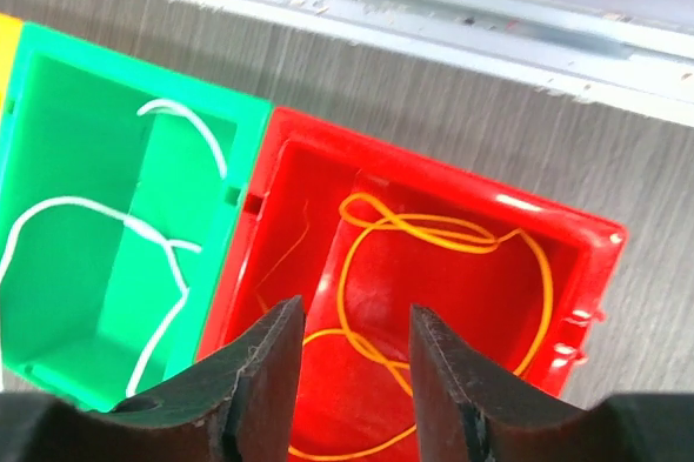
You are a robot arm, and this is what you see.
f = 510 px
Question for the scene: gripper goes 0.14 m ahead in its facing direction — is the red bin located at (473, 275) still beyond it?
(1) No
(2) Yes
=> (1) No
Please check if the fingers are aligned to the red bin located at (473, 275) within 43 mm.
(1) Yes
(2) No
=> (2) No
